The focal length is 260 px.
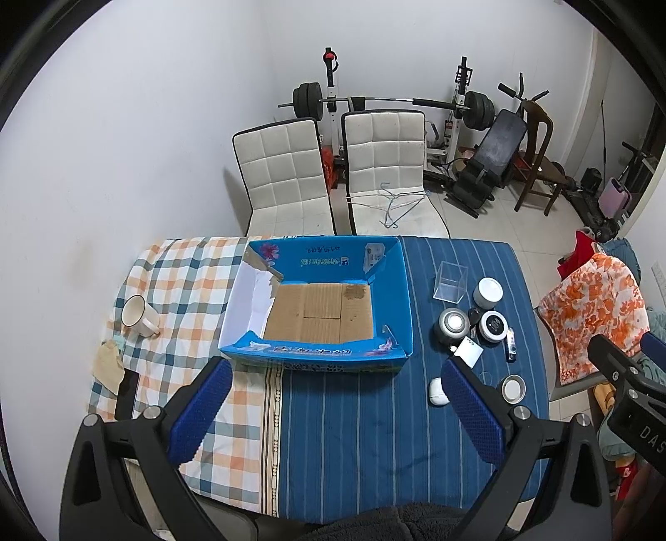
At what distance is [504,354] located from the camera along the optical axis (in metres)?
0.459

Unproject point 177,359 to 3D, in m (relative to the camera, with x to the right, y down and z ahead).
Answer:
(-0.377, 0.183, 0.507)

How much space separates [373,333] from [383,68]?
2.030 metres

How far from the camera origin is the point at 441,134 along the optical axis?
1836 mm

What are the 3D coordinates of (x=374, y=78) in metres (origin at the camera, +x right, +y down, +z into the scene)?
(0.307, -1.621, 1.517)

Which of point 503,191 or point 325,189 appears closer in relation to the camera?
point 325,189

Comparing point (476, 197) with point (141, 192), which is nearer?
point (141, 192)

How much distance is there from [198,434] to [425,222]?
1.158 meters

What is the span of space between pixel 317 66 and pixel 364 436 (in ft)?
7.369

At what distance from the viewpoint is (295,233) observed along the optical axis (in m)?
1.117

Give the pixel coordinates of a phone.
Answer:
[127,393]

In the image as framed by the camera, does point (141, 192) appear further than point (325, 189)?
No

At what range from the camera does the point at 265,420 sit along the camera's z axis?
0.431 meters

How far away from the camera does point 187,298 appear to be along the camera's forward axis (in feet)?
1.954

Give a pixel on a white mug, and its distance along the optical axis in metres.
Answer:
(139, 316), 0.520 metres

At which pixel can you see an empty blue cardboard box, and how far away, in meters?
(386, 300), 0.500 meters

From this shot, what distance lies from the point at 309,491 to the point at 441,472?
245 millimetres

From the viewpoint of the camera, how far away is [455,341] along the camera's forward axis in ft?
1.519

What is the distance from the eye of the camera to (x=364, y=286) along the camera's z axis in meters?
0.572

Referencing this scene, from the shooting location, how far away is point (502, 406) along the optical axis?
0.070 metres
